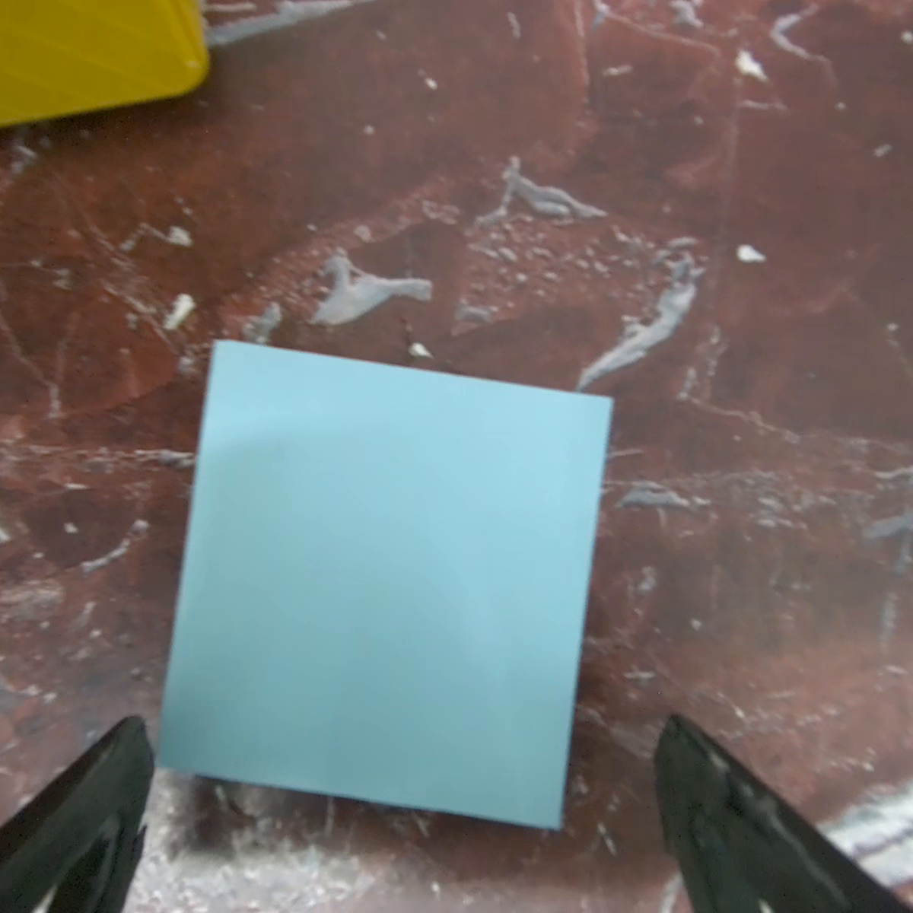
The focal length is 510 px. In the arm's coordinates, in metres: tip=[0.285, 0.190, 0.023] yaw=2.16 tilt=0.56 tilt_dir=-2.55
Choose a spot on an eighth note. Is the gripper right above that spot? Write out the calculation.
Eighth note: at (388, 586)
Spot straight below the gripper: (404, 736)
Error right in the picture ≈ -0.003 m
Error up in the picture ≈ 0.026 m
Picture right, in the arm's axes = (cos(yaw), sin(yaw)) = (cos(2.16), sin(2.16)) = (-0.556, 0.831)
Picture up, in the arm's axes = (-sin(yaw), cos(yaw)) = (-0.831, -0.556)
Move = error right * picture right + error up * picture up = -0.003 * (-0.556, 0.831) + 0.026 * (-0.831, -0.556) = (-0.020, -0.017) m
Goal = tip + move = (0.285, 0.190) + (-0.020, -0.017) = (0.265, 0.173) m
Distance to move = sqrt((-0.020)^2 + (-0.017)^2) = 0.026 m
Lined up (within 0.02 m)? 0.026 >= 0.02, so no
